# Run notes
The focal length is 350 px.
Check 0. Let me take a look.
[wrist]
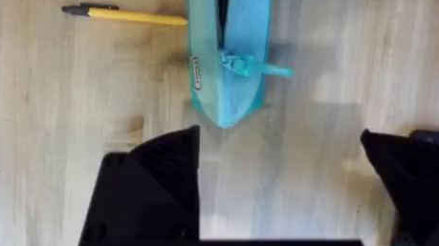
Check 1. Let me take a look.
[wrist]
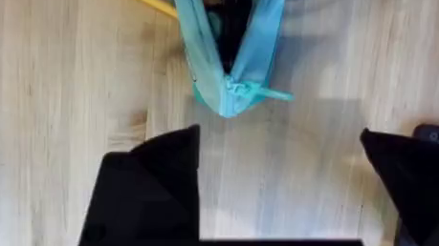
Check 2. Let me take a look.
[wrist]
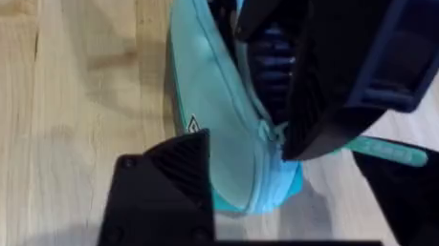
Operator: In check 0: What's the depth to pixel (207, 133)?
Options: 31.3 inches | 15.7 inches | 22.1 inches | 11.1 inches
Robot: 15.7 inches
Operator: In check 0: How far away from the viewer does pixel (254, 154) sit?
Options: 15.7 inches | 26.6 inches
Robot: 15.7 inches
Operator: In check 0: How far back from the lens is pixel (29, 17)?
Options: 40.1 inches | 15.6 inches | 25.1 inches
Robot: 15.6 inches
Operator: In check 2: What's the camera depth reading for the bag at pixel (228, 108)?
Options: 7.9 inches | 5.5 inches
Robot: 7.9 inches
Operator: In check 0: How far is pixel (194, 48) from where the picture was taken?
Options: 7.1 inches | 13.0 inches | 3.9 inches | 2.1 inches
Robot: 13.0 inches
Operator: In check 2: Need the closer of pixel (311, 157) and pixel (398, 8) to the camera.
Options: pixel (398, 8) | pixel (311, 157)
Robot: pixel (398, 8)
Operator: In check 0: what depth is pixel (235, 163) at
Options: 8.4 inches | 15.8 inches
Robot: 15.8 inches
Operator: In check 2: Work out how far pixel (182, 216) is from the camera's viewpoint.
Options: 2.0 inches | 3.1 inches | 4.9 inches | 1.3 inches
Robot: 4.9 inches
